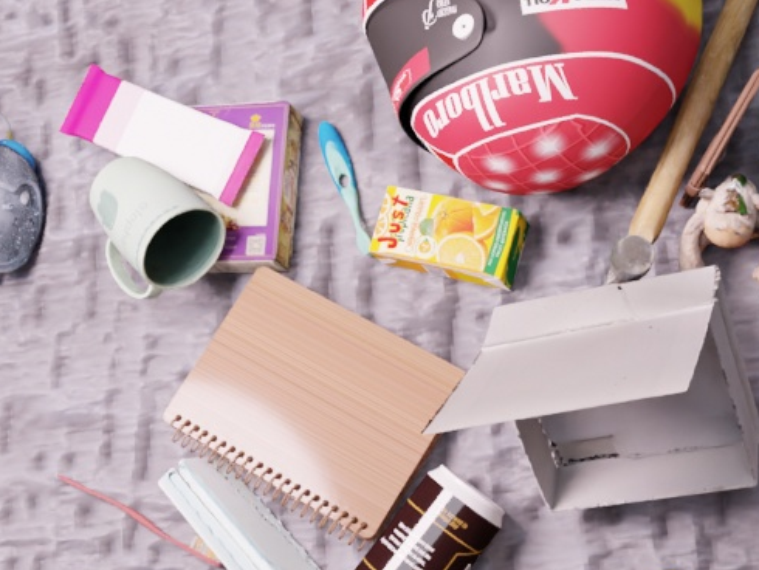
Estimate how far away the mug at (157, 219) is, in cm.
120.8
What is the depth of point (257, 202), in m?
1.237
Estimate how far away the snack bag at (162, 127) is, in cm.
125.2
